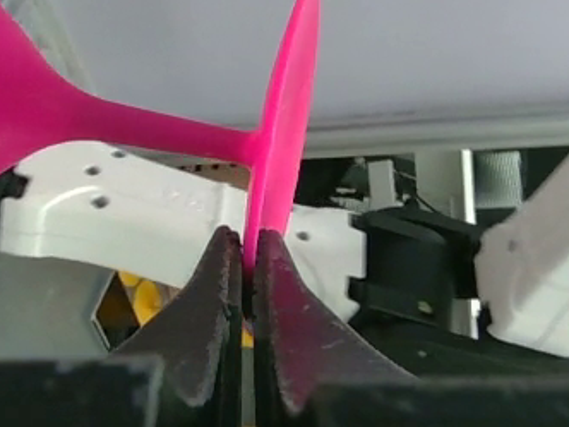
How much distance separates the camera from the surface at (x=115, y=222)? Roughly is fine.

34 cm

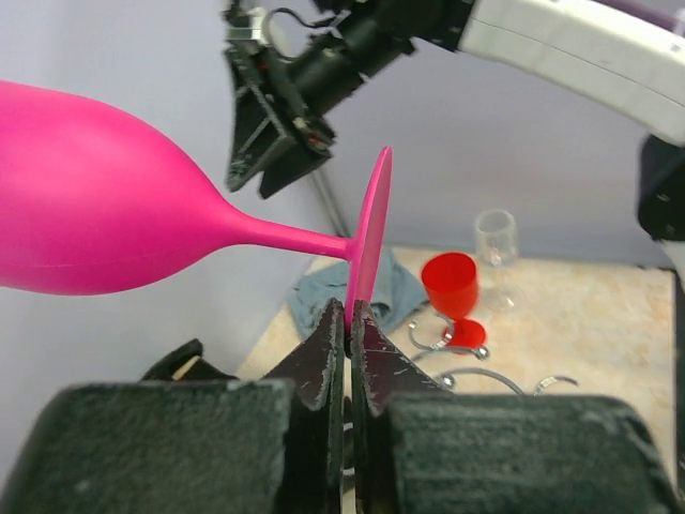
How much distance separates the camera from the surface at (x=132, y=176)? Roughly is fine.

13 cm

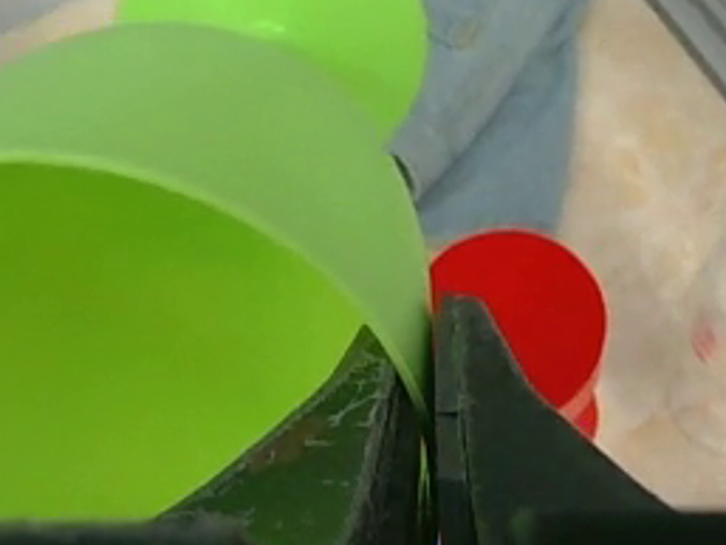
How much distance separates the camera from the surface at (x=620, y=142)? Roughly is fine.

66 cm

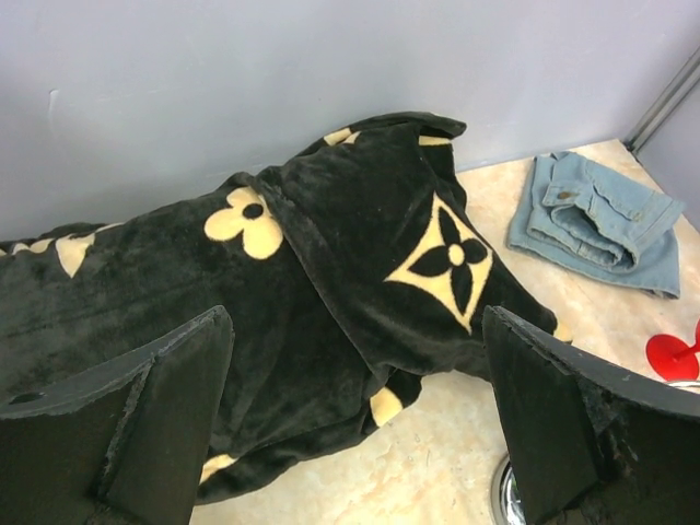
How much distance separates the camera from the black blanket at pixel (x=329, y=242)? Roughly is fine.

42 cm

